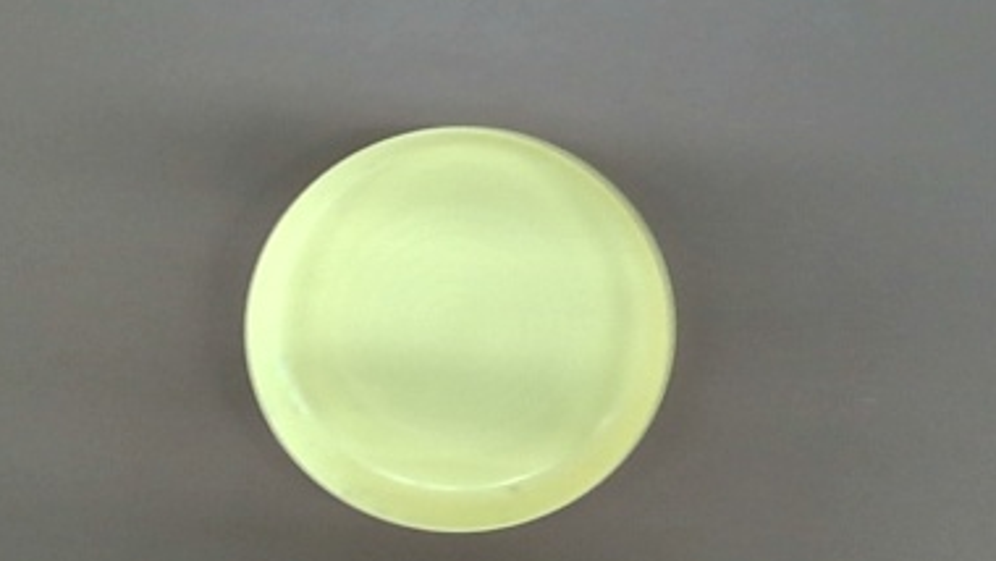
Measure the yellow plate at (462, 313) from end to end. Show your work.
True span: about 18.6 cm
Edges: (247, 330), (672, 330)
Apparent span = 672 - 247 = 425 px
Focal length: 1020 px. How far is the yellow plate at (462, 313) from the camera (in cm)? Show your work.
Distance from the camera = focal length * true span / apparent span = 1020 * 18.6 / 425 = 44.6 cm
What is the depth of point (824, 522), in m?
0.479
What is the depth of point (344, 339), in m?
0.457
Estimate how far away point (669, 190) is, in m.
0.437
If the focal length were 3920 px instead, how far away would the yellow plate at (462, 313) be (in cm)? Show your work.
Distance from the camera = focal length * true span / apparent span = 3920 * 18.6 / 425 = 171.6 cm
